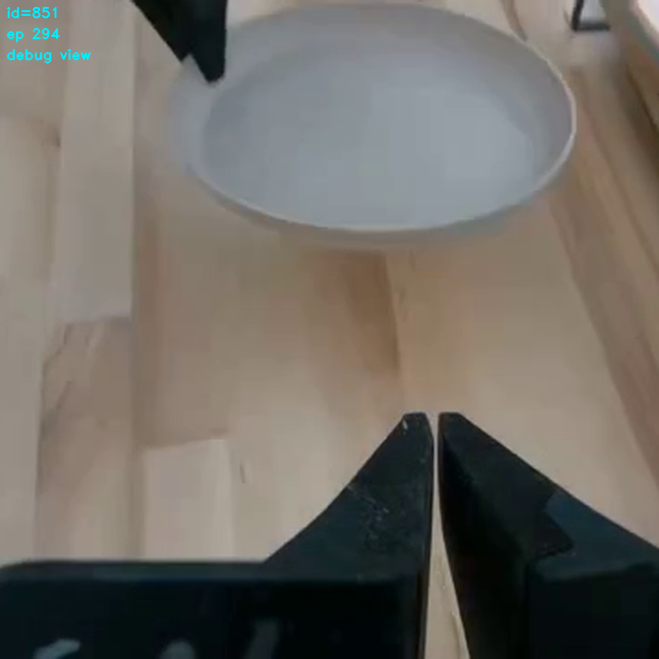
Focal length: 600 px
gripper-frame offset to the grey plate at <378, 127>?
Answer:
Left 1.4 centimetres, then up 4.8 centimetres, then forward 21.0 centimetres
